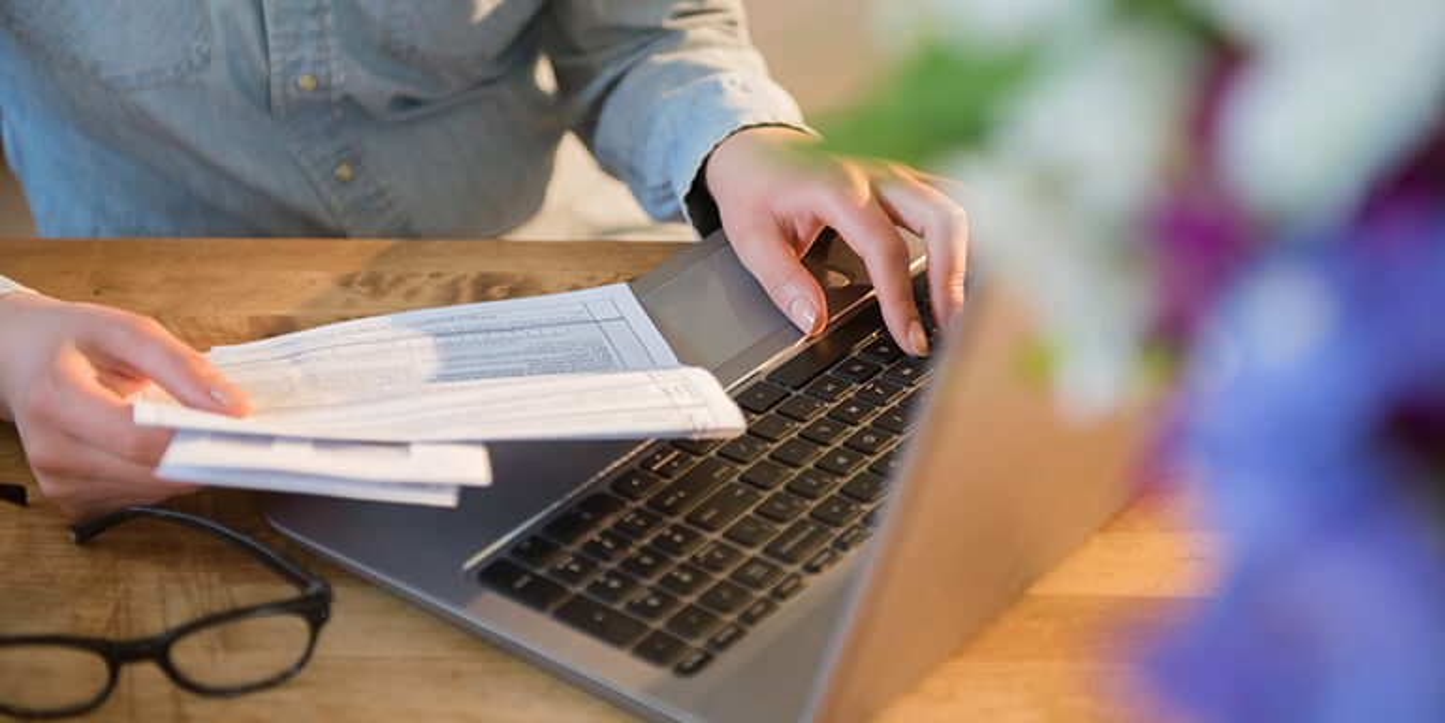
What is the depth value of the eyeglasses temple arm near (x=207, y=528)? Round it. About 85 cm
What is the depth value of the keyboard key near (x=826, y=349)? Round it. About 95 cm
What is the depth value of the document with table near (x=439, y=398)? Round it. About 85 cm
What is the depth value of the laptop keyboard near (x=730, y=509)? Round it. About 82 cm
